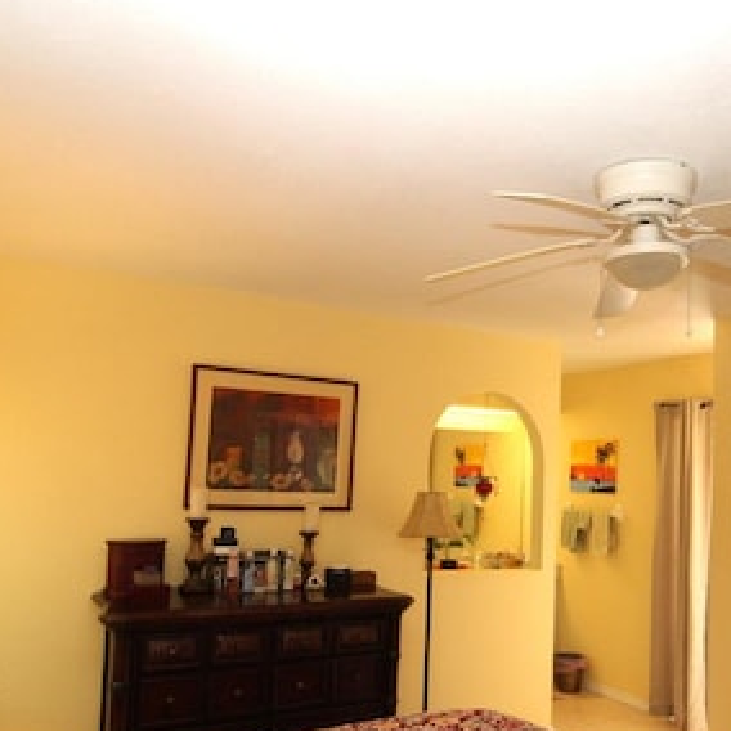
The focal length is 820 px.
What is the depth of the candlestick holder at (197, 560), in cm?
373.2
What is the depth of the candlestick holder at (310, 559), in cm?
407.0
